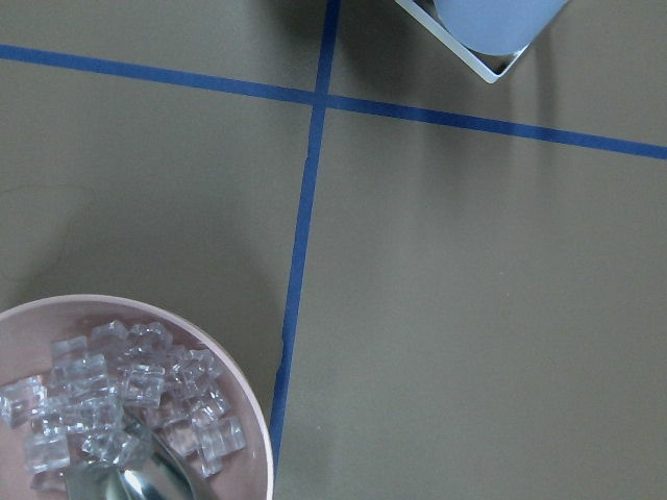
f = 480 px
distance from camera to the point at (293,216)?
1. 61 cm
2. 36 cm
3. 104 cm
4. 176 cm
2
Work out how far the point at (637,49) is from the camera's viewpoint.
1. 21 cm
2. 38 cm
2
Estimate the distance from the camera to the point at (272,411).
1. 36 cm
2. 61 cm
1
How far away does the point at (475,143) sit from the point where this was shot?
1. 166 cm
2. 351 cm
3. 37 cm
4. 79 cm
3
